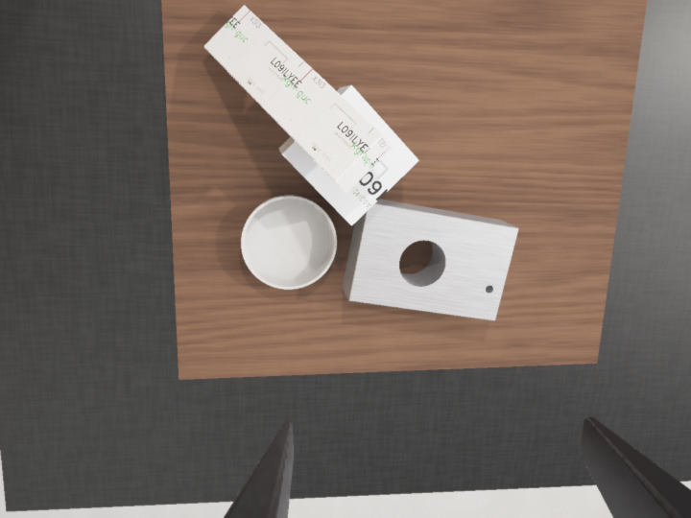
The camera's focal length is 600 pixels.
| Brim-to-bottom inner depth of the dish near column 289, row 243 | 1.5 centimeters |
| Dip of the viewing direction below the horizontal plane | 73 deg |
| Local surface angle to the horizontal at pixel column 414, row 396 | 0 deg |
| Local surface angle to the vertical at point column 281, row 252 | 90 deg |
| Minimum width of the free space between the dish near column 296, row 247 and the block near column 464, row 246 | 1.5 centimeters |
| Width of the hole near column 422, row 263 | 3.8 centimeters |
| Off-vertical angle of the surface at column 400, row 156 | 90 deg |
